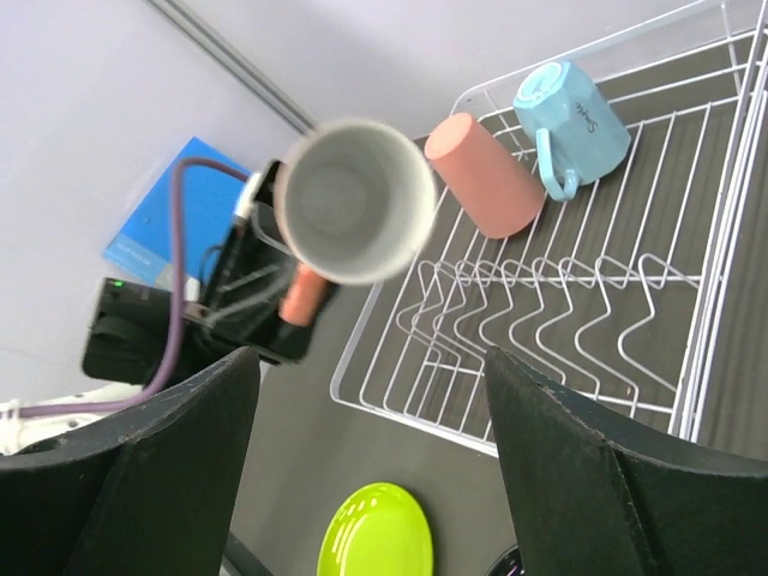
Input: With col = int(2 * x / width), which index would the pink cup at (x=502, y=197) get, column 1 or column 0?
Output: Column 1.
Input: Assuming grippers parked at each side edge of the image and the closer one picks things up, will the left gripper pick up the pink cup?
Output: No.
